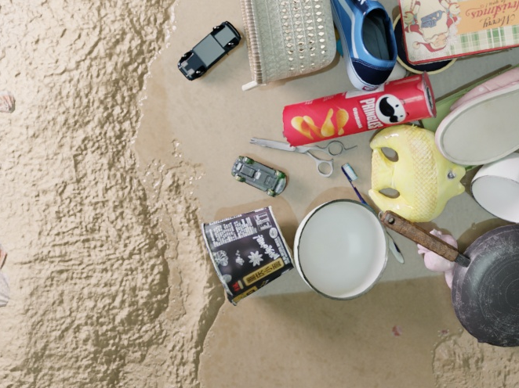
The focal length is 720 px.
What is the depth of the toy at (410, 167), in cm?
112.6
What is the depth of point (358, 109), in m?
1.07
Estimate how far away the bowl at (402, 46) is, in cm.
113.2
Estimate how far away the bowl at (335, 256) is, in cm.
112.3
